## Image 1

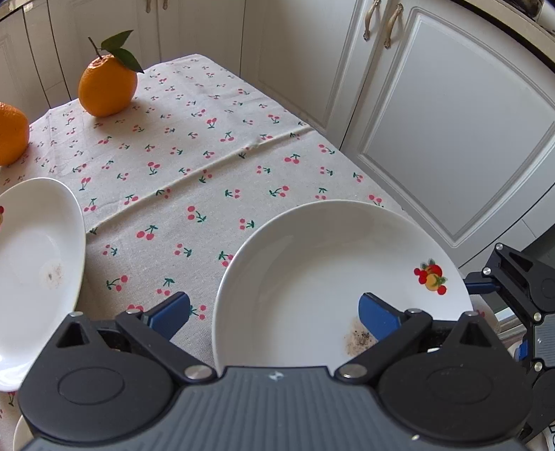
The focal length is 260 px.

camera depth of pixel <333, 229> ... 0.19 m
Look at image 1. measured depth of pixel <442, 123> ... 0.55 m
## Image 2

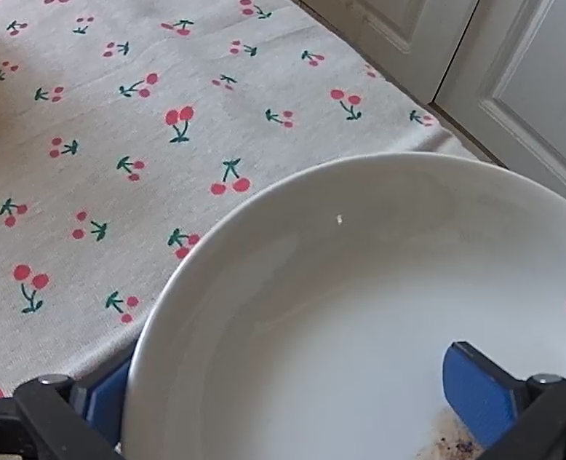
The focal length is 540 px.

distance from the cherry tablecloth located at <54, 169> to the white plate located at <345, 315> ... 0.12 m
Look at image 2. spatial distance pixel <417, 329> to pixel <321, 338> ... 0.03 m
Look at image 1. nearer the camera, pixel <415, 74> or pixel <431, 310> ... Pixel <431, 310>
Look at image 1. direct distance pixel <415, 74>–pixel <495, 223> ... 0.45 m
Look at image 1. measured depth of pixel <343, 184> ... 0.25 m
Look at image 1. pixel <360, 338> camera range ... 0.16 m
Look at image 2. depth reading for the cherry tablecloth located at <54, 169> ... 0.20 m
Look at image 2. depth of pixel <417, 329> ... 0.16 m
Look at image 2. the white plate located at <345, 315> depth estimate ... 0.16 m
